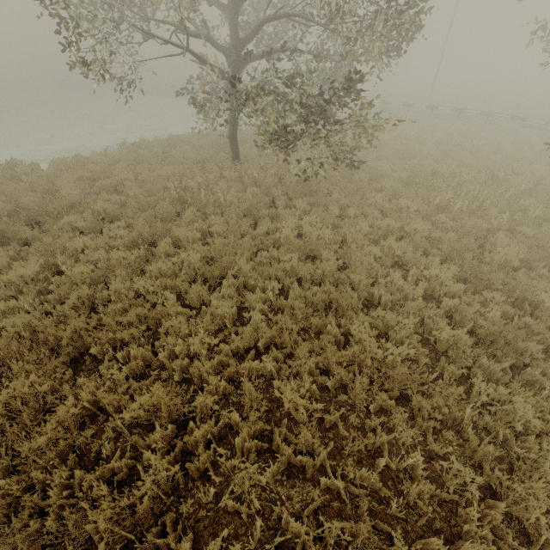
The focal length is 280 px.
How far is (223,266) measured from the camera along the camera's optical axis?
6363 mm

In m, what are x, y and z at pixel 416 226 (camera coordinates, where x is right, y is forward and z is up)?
(3.71, 7.21, 1.27)

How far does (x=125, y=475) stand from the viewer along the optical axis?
330 cm

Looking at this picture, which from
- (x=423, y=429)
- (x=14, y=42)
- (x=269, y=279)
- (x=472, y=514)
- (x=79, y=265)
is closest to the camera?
(x=472, y=514)

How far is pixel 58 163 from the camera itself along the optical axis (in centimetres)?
1245

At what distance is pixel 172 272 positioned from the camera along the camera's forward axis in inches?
240

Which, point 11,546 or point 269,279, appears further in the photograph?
point 269,279

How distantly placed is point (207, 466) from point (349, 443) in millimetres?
1790

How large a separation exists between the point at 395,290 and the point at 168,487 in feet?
16.0

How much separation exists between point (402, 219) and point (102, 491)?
795 centimetres

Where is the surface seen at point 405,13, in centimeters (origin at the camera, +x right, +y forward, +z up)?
(328, 693, 659)

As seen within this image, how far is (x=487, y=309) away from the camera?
5.11 metres

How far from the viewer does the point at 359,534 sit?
272cm

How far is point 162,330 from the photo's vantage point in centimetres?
470

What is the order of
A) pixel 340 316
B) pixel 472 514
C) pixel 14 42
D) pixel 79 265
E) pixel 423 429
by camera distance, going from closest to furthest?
pixel 472 514 < pixel 423 429 < pixel 340 316 < pixel 79 265 < pixel 14 42

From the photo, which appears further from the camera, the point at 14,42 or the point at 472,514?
the point at 14,42

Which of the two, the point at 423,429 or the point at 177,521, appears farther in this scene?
the point at 423,429

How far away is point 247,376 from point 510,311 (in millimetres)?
5139

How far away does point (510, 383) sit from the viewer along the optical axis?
411cm

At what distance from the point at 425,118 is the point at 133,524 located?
2706 centimetres

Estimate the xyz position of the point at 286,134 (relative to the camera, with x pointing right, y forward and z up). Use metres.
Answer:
(0.32, 7.61, 3.89)

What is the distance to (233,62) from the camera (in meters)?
9.80
